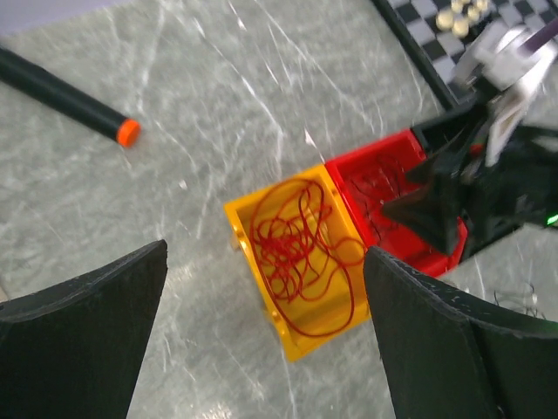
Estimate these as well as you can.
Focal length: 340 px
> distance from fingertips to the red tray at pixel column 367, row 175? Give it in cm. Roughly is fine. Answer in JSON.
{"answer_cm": 34}
